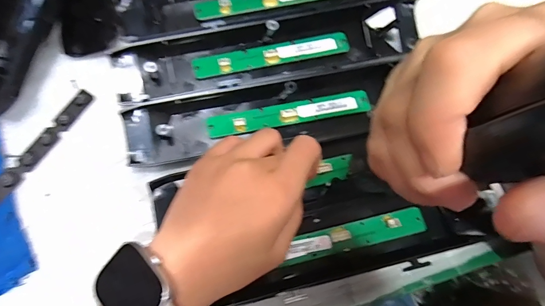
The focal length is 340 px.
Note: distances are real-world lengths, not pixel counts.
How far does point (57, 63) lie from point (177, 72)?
0.347ft

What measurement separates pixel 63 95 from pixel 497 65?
0.295 metres

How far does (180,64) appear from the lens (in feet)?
0.944

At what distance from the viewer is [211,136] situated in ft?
0.913

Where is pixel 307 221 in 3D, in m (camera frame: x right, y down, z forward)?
(0.026, 0.055, 0.282)

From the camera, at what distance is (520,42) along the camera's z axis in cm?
11.2

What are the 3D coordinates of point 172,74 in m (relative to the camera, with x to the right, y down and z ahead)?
(-0.089, -0.069, 0.287)

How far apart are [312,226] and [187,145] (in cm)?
12.2

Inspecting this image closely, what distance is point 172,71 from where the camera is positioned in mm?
287

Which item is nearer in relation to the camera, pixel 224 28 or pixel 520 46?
pixel 520 46

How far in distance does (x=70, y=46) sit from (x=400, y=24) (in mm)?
298

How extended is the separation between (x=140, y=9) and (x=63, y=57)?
80 mm

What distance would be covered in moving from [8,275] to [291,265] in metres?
0.211

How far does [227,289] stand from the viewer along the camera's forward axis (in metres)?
0.200

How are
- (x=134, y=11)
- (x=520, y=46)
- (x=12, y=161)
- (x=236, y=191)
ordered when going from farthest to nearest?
(x=134, y=11)
(x=12, y=161)
(x=236, y=191)
(x=520, y=46)

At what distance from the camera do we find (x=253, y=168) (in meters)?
0.199

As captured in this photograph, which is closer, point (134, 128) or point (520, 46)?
point (520, 46)

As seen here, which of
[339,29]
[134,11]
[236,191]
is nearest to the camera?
[236,191]

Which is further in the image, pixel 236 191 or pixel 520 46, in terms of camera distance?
pixel 236 191

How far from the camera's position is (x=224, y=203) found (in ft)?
0.634

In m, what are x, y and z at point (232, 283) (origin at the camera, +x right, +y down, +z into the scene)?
(-0.025, 0.078, 0.200)

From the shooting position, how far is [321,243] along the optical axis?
27.1 cm

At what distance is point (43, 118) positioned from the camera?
0.858 ft
